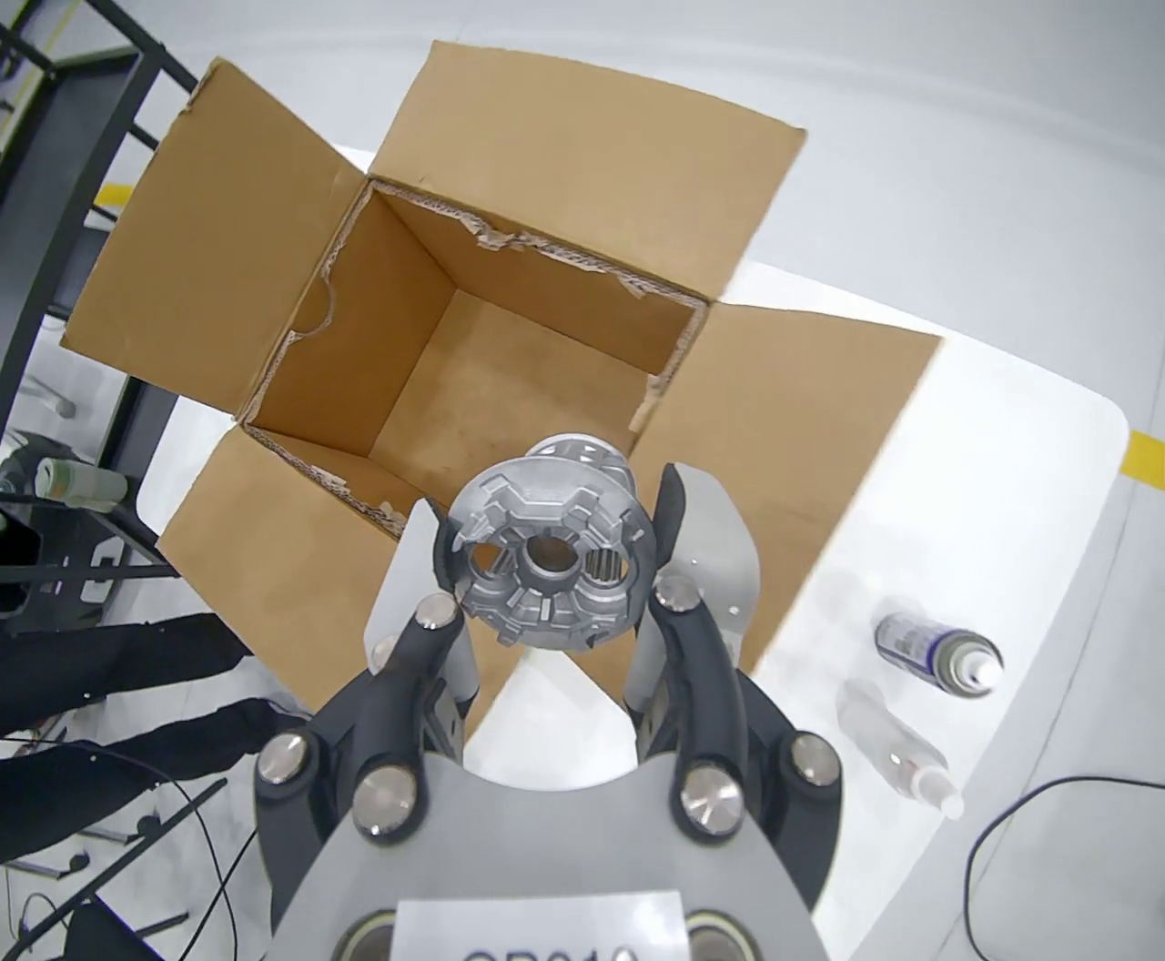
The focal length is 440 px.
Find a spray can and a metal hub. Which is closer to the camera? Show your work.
Spray can: pixel (936, 651), depth ≈ 27.8 cm
Metal hub: pixel (551, 564), depth ≈ 11.9 cm
Compare the depths: 11.9 < 27.8
Answer: metal hub
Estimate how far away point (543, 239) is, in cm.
31.3
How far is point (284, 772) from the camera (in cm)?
6.9
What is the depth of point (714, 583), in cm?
9.1
